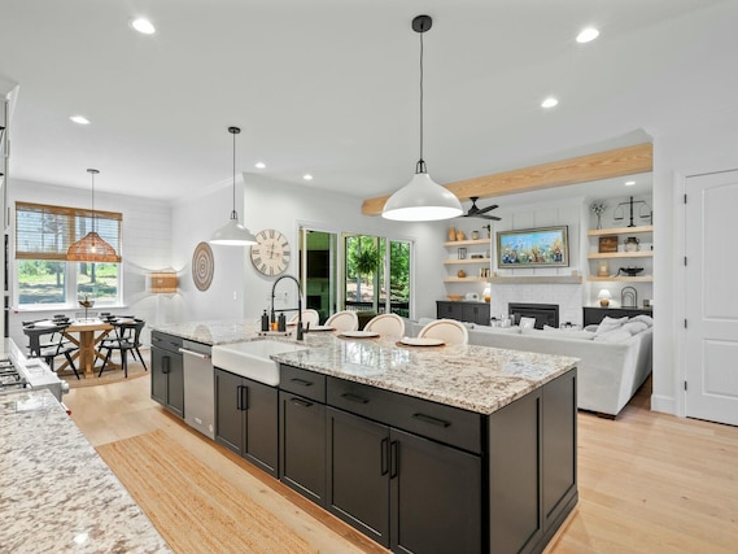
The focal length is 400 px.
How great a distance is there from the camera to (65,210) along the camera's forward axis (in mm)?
6146

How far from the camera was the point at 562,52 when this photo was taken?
260 cm

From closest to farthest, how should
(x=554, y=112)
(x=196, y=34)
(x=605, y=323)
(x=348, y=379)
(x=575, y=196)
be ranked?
(x=348, y=379), (x=196, y=34), (x=554, y=112), (x=605, y=323), (x=575, y=196)

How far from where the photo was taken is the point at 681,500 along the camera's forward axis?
2.41 metres

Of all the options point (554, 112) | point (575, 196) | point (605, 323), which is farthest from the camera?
point (575, 196)

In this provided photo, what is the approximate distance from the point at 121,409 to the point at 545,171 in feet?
18.1

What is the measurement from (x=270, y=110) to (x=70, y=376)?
4.50 metres

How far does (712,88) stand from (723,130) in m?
0.72

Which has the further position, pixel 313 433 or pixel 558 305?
pixel 558 305

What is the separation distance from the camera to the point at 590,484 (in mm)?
2568

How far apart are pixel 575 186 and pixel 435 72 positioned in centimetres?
460

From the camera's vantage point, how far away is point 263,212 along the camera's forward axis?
18.9 feet

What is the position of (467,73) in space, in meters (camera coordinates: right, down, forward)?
(0.69, -1.43, 2.83)

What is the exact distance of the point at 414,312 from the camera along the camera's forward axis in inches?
327

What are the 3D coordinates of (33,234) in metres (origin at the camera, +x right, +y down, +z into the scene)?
(-5.10, -0.65, 5.89)

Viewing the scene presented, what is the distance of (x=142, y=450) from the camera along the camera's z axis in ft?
9.98

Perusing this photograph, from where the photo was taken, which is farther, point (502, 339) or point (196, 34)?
point (502, 339)

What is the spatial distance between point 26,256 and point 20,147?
2.23 m

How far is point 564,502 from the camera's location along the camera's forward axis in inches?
85.1

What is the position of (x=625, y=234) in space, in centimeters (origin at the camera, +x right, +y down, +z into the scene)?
(442, -74, 702)

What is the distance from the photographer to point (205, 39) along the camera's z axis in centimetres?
240

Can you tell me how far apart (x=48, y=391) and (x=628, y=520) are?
9.31 feet

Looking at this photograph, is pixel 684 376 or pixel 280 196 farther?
pixel 280 196
